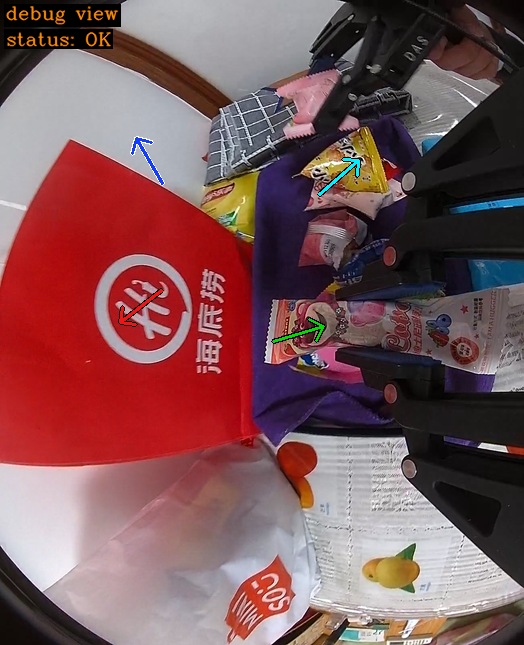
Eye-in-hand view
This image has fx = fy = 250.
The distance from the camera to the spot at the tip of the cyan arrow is 18.7 centimeters.
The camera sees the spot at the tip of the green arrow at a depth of 11.3 centimeters.
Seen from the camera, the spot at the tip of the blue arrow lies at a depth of 27.4 centimeters.
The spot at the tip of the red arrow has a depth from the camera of 14.7 centimeters.
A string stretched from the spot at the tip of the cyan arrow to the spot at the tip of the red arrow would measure 24.4 centimeters.
